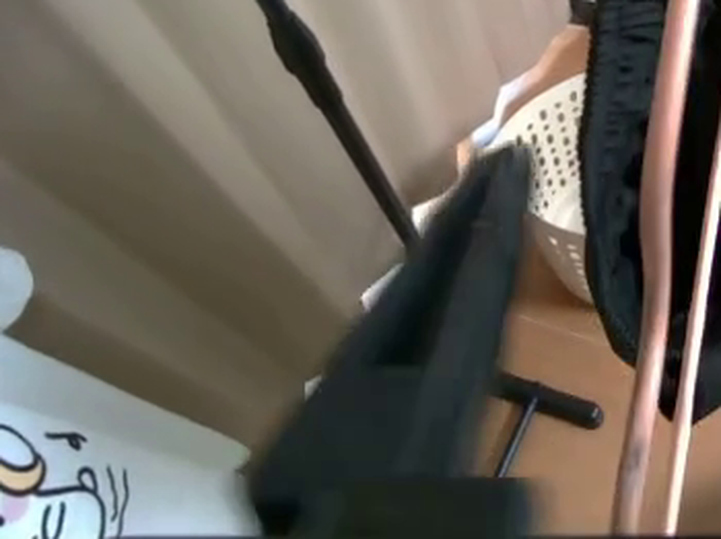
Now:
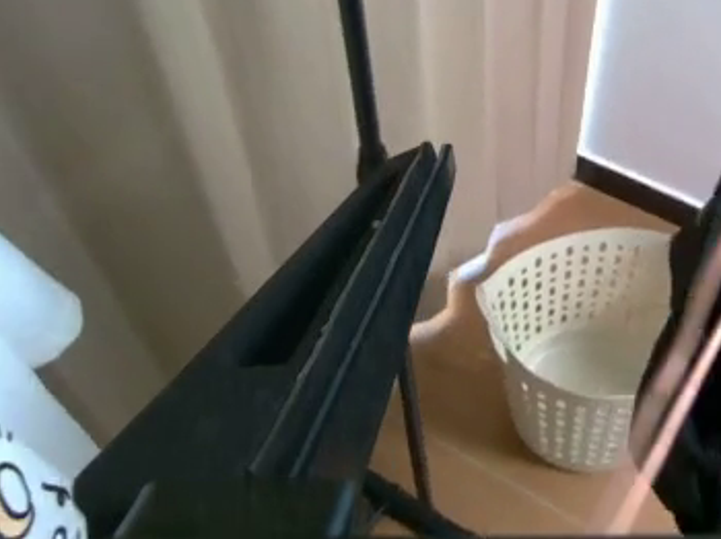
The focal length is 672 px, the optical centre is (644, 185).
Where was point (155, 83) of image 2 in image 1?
[25, 0]
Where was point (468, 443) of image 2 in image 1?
[519, 304]
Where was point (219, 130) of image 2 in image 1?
[139, 43]
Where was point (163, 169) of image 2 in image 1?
[87, 97]
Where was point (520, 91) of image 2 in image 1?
out of view
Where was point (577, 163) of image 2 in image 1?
[571, 6]
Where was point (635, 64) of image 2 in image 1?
out of view
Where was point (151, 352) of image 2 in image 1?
[170, 283]
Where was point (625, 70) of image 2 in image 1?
out of view
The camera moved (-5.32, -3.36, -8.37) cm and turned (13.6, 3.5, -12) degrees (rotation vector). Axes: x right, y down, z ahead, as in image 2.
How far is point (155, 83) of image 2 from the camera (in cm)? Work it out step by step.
In image 1: (25, 0)
Lens distortion: small
Corrected for the turn = (25, 0) rotated by (-13.6, -3.5, 12) degrees = (22, 30)
Shift in x = 22 - 155 = -133 px
Pixels from centre = 22 - 644 = -622 px
Depth = (focal length * move right - pixels from centre * move ahead) / shift = (672 * (-5.32) - (-622) * (-8.37)) / (-133) = (-3575.04 - 5206.14) / (-133) = -8781.18 / (-133) = 66.0 cm
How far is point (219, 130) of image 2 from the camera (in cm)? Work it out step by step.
In image 1: (139, 43)
Lens distortion: small
Corrected for the turn = (139, 43) rotated by (-13.6, -3.5, 12) degrees = (119, 94)
Shift in x = 119 - 219 = -100 px
Pixels from centre = 119 - 644 = -525 px
Depth = (focal length * move right - pixels from centre * move ahead) / shift = (672 * (-5.32) - (-525) * (-8.37)) / (-100) = (-3575.04 - 4394.25) / (-100) = -7969.29 / (-100) = 79.7 cm
